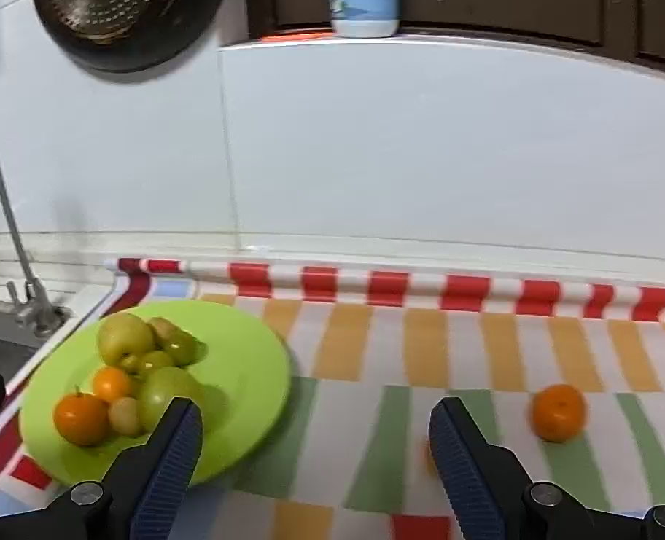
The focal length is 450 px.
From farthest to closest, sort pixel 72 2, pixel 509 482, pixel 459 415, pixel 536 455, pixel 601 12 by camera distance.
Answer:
pixel 601 12
pixel 72 2
pixel 536 455
pixel 459 415
pixel 509 482

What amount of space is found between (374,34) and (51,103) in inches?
13.89

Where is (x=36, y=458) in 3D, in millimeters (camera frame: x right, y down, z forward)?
(-202, 128, 239)

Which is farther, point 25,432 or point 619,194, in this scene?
point 619,194

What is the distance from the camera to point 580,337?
378mm

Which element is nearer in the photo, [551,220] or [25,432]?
[25,432]

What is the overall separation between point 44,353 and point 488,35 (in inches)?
21.13

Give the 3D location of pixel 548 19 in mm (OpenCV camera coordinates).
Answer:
(217, -250, 359)

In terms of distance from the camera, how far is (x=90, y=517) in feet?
0.204

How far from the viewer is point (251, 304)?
0.446 metres

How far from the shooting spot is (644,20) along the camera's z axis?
33.0cm

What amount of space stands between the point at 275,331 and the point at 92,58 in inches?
12.58

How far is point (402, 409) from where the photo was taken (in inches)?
12.45

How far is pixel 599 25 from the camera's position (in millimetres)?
349

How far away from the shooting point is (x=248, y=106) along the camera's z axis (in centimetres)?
38.6

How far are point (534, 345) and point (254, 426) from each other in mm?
254

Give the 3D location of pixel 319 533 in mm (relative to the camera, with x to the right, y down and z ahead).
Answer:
(-7, 152, 227)

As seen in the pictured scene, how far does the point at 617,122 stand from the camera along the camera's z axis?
13.14 inches

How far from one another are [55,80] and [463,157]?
0.430 metres

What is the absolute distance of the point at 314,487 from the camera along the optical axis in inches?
10.14

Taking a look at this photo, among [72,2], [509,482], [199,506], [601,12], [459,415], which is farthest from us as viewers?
[601,12]

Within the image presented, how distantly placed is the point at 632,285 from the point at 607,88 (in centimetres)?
19.5

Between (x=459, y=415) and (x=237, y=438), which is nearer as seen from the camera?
(x=459, y=415)
